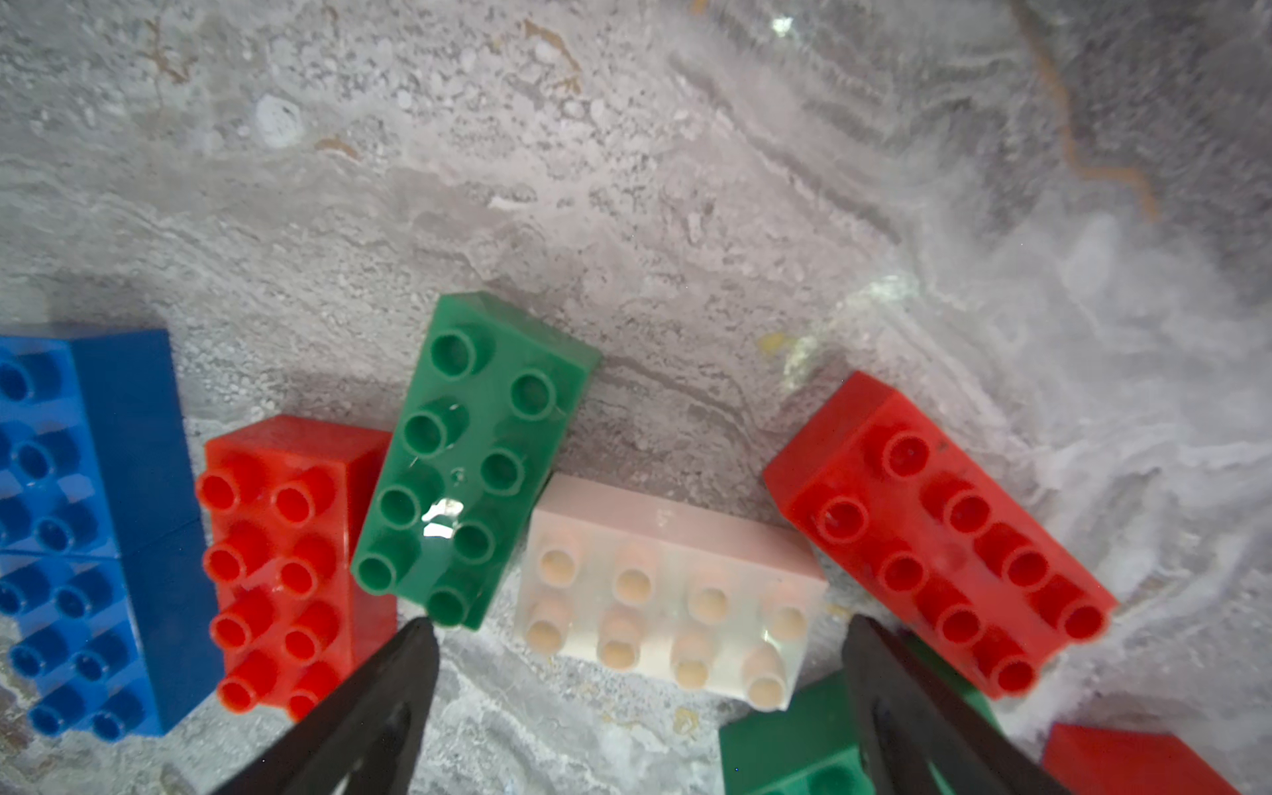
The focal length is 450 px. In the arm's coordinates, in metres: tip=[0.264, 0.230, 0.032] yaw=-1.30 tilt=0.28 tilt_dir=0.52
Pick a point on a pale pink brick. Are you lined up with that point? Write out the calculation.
Pale pink brick: pixel (669, 585)
Where the gripper would land: (639, 643)
Gap right in the picture ≈ 0.006 m
Gap up in the picture ≈ 0.012 m
Picture right, in the arm's axes = (cos(yaw), sin(yaw)) = (cos(-1.30), sin(-1.30)) = (0.267, -0.964)
Picture up, in the arm's axes = (-sin(yaw), cos(yaw)) = (0.964, 0.267)
Move = gap right · picture right + gap up · picture up = 0.006 · (0.267, -0.964) + 0.012 · (0.964, 0.267) = (0.013, -0.003) m
Goal = tip + move = (0.264, 0.230) + (0.013, -0.003) = (0.277, 0.227) m
Distance to move = √(0.013² + (-0.003)²) = 0.013 m
Lined up (within 0.02 m)? 0.013 < 0.02, so yes
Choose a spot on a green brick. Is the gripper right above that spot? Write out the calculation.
Green brick: pixel (476, 456)
Where the gripper would land: (639, 643)
Gap right in the picture ≈ -0.034 m
Gap up in the picture ≈ 0.038 m
Picture right, in the arm's axes = (cos(yaw), sin(yaw)) = (cos(-1.30), sin(-1.30)) = (0.267, -0.964)
Picture up, in the arm's axes = (-sin(yaw), cos(yaw)) = (0.964, 0.267)
Move = gap right · picture right + gap up · picture up = -0.034 · (0.267, -0.964) + 0.038 · (0.964, 0.267) = (0.028, 0.043) m
Goal = tip + move = (0.264, 0.230) + (0.028, 0.043) = (0.292, 0.273) m
Distance to move = √(0.028² + 0.043²) = 0.051 m
Lined up (within 0.02 m)? 0.051 ≥ 0.02, so no
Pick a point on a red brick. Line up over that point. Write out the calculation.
Red brick: pixel (288, 549)
Where the gripper would land: (639, 643)
Gap right in the picture ≈ -0.079 m
Gap up in the picture ≈ 0.016 m
Picture right, in the arm's axes = (cos(yaw), sin(yaw)) = (cos(-1.30), sin(-1.30)) = (0.267, -0.964)
Picture up, in the arm's axes = (-sin(yaw), cos(yaw)) = (0.964, 0.267)
Move = gap right · picture right + gap up · picture up = -0.079 · (0.267, -0.964) + 0.016 · (0.964, 0.267) = (-0.006, 0.080) m
Goal = tip + move = (0.264, 0.230) + (-0.006, 0.080) = (0.258, 0.310) m
Distance to move = √((-0.006)² + 0.080²) = 0.080 m
Already lined up (within 0.02 m)? 0.080 ≥ 0.02, so no
